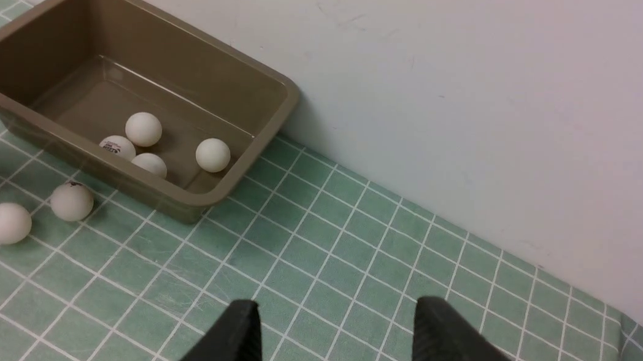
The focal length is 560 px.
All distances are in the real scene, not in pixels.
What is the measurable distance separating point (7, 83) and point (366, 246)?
0.44 m

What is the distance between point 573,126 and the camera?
1.856 ft

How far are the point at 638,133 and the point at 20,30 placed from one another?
64.0 cm

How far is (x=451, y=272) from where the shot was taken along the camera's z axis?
2.211 feet

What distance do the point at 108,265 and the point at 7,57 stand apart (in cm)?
24.9

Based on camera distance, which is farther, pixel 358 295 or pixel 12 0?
pixel 12 0

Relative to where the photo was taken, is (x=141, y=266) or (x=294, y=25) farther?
(x=294, y=25)

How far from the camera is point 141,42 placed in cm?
69.7

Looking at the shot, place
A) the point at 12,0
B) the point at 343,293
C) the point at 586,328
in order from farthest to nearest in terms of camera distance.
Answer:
the point at 12,0, the point at 586,328, the point at 343,293

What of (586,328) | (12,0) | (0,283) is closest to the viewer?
(0,283)

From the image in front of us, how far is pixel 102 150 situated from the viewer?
20.90 inches

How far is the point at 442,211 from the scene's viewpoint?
0.72 meters

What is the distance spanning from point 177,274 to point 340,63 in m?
0.29

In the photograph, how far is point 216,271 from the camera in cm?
58.9

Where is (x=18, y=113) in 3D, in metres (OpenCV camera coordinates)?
(-0.287, -0.064, 0.531)

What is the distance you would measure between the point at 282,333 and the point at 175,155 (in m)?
0.25

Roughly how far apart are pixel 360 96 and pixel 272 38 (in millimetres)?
122

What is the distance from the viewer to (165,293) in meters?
0.56

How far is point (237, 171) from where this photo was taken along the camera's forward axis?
1.826ft

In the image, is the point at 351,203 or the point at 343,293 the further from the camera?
the point at 351,203

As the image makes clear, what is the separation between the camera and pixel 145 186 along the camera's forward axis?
20.70 inches

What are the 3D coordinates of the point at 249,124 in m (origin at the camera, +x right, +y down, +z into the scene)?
(-0.092, -0.071, 0.710)

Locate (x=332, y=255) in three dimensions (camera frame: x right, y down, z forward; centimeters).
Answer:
(1.3, 8.7, 64.3)
